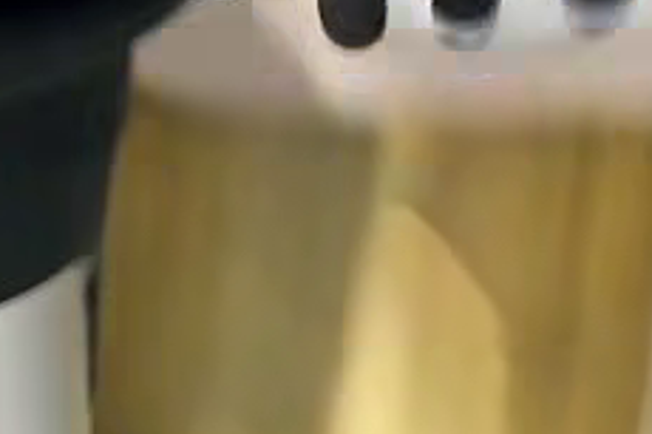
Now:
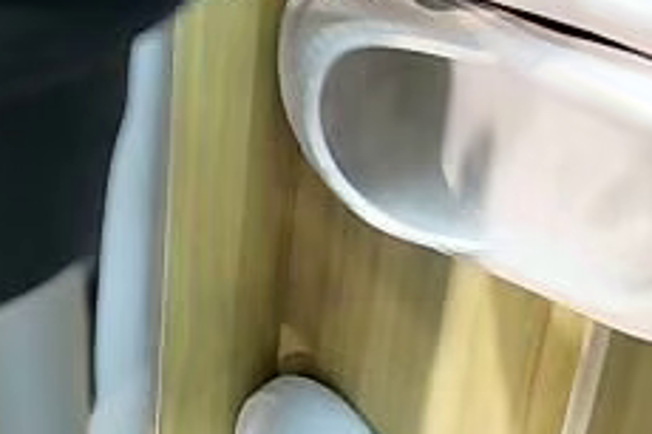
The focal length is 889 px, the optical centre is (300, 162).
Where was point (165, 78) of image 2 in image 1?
out of view
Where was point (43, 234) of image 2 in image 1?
on the gripper
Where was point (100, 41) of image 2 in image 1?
on the gripper
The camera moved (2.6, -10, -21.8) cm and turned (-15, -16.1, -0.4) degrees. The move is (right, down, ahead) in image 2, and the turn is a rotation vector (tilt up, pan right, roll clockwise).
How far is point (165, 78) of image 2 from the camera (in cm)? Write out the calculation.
In image 1: out of view, so can't triangulate
Depth ≈ 40.4 cm
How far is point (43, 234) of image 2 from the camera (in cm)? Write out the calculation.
In image 1: it moves with the camera, so can't triangulate
Depth ≈ 6.7 cm
